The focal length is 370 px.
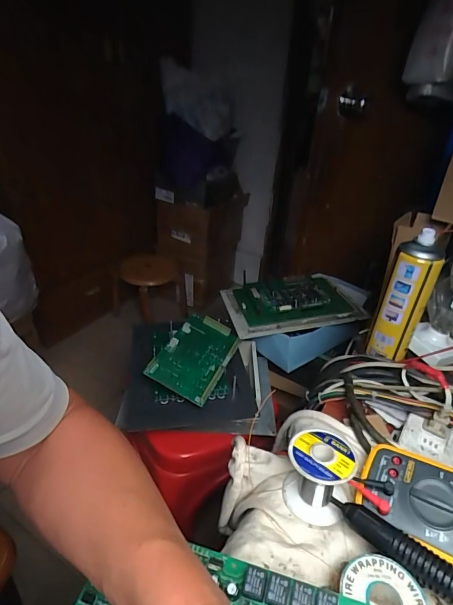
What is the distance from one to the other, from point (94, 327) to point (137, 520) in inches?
61.74

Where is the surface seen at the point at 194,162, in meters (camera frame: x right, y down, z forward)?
(-0.131, -0.576, 1.537)

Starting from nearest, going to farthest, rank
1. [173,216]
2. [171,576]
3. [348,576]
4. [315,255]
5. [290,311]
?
[171,576], [348,576], [290,311], [173,216], [315,255]

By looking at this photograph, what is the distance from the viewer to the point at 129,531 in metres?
0.240

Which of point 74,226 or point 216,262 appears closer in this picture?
point 74,226

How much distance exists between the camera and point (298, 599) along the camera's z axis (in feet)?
0.899

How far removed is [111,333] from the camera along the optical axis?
172.6 cm

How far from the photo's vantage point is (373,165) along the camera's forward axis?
1235 millimetres

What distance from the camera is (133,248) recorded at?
5.766 feet

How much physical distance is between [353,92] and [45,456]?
968mm

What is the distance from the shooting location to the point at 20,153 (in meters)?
1.273

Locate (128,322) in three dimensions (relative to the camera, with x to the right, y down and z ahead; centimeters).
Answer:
(-46.0, 9.2, 174.9)

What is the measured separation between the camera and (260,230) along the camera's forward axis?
1.885 metres

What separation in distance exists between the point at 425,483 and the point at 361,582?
0.374 feet

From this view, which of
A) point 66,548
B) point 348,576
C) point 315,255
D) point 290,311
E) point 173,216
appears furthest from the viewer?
point 315,255

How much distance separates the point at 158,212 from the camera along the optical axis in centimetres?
163.7

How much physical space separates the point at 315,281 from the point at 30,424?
786 millimetres

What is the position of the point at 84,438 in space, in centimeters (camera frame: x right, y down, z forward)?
(-11.5, 11.1, 30.4)

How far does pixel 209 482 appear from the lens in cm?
70.4

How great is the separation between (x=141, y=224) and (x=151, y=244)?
102 mm

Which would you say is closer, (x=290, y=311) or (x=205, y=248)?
(x=290, y=311)

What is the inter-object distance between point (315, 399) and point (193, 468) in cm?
28.1
